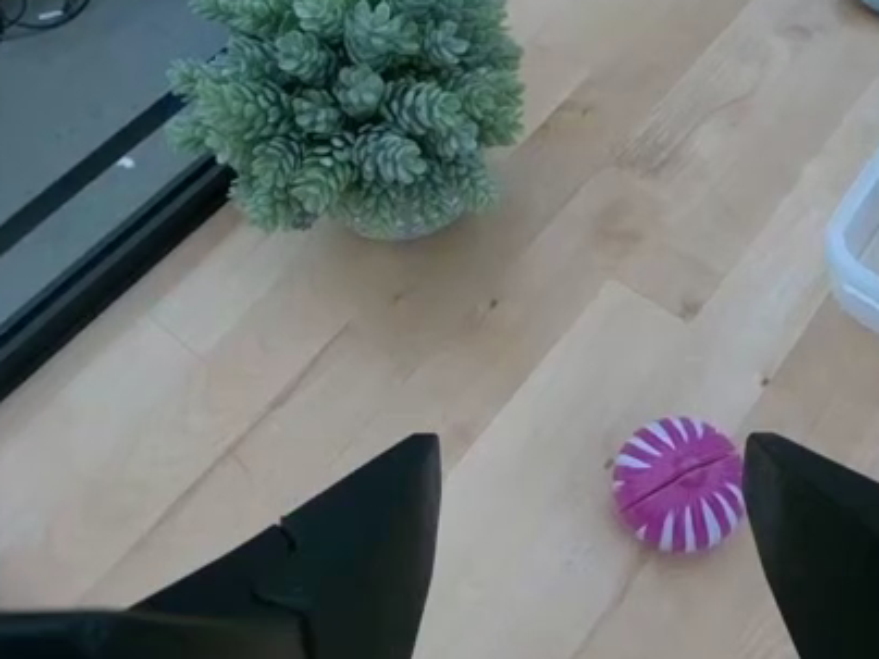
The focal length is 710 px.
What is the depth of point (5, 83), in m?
1.799
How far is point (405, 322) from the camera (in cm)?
35.6
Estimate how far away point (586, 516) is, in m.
0.309
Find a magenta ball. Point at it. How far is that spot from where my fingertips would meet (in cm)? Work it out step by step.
Where the fingertips would meet: pixel (598, 471), depth ~ 11.0 cm
Magenta ball: pixel (679, 486), depth ~ 27.5 cm
Ahead = object depth - fingertip depth = 27.5 - 11.0 = 16.5 cm
Right of the fingertips ~ 4.7 cm
Down from the fingertips ~ 3.5 cm
Total distance = sqrt(ahead**2 + right**2 + down**2) = sqrt(16.5**2 + 4.7**2 + 3.5**2) = 17.5 cm
